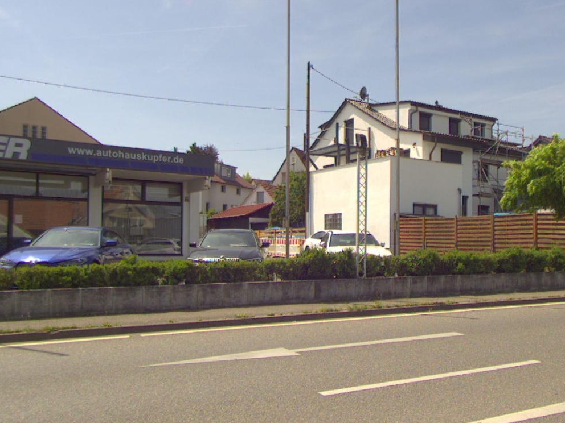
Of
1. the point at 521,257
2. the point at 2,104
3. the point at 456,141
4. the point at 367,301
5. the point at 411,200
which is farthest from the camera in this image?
the point at 2,104

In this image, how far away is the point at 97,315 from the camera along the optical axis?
9.02 m

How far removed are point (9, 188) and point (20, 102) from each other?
101 ft

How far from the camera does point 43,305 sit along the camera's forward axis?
919 centimetres

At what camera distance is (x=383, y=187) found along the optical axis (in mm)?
26640

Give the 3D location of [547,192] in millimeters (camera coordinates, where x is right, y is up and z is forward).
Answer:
(7941, 545, 16562)

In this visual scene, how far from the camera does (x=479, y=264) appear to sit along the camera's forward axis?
45.7ft

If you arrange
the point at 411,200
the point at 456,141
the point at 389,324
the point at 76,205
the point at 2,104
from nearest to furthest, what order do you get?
1. the point at 389,324
2. the point at 76,205
3. the point at 411,200
4. the point at 456,141
5. the point at 2,104

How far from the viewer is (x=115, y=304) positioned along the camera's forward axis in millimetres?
9716

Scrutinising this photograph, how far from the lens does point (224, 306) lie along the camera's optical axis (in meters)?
9.91

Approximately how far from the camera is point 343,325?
28.7 ft

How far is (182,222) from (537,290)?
14.4 metres

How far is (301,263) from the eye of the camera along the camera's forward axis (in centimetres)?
1188

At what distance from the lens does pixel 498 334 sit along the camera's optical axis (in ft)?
26.6

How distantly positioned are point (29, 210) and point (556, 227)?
23.3 m

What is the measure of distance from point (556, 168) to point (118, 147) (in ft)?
46.0

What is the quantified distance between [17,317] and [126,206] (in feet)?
58.1

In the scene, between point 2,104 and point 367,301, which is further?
point 2,104

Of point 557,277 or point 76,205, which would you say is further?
point 76,205

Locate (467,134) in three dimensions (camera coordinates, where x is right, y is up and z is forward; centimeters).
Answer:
(1061, 424, 3191)

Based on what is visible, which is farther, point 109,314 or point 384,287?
point 384,287

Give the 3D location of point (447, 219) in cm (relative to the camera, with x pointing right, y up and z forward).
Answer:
(698, -32, 2344)

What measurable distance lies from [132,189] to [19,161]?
5210 millimetres
